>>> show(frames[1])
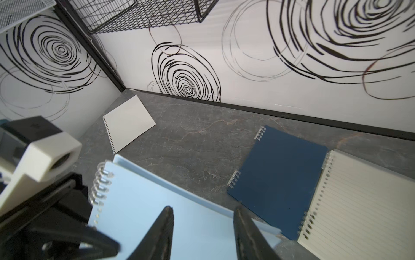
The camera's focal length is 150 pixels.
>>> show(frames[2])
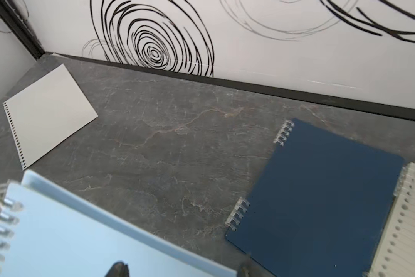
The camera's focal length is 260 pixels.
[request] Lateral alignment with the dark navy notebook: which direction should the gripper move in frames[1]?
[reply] right
